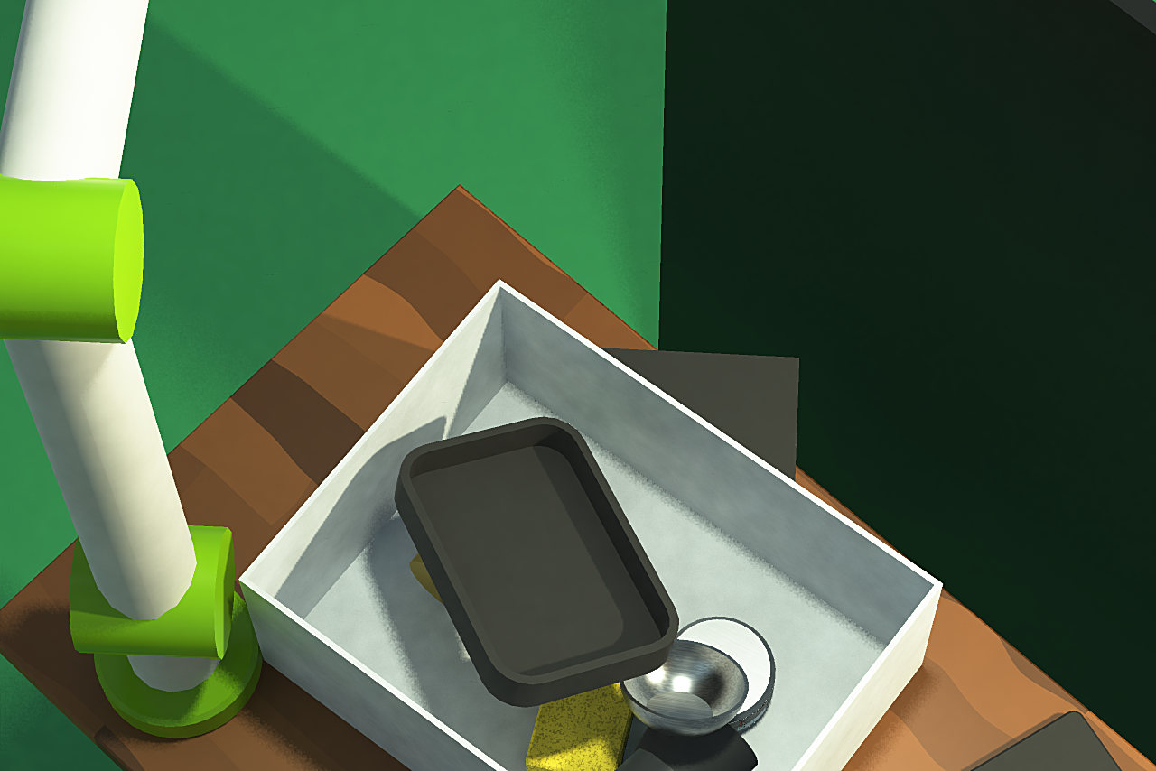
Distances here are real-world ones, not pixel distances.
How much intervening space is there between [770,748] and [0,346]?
4.694ft

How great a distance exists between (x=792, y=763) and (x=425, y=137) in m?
1.42

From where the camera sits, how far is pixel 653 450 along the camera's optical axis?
233.8 cm

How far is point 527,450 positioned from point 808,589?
244mm

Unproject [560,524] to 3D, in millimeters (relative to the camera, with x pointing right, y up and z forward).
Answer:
(-13, -103, 2265)

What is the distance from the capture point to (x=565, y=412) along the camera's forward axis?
2.40 metres

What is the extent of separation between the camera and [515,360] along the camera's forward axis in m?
2.38

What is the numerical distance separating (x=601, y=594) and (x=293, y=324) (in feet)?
4.22

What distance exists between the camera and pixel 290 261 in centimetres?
349.0

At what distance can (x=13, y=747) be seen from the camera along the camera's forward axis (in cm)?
325.2

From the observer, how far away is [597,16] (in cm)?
362.0

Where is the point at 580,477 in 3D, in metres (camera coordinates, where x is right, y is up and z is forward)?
(0.002, -0.068, 2.291)

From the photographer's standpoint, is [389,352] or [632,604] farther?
[389,352]

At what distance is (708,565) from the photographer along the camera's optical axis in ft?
7.76

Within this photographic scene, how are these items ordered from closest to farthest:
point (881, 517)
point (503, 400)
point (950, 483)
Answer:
point (503, 400), point (950, 483), point (881, 517)

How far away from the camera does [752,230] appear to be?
112.03 inches

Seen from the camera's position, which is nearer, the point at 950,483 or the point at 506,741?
the point at 506,741
